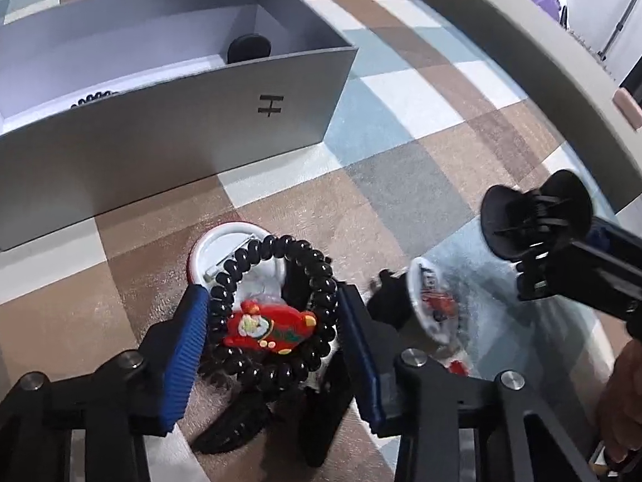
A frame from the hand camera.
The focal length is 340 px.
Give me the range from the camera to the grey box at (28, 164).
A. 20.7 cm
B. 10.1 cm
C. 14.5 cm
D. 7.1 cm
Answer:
B
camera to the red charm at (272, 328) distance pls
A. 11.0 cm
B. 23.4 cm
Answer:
A
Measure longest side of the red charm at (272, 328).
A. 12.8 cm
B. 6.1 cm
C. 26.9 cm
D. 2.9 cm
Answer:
D
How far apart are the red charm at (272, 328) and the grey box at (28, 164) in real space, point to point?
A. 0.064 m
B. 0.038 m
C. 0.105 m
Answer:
C
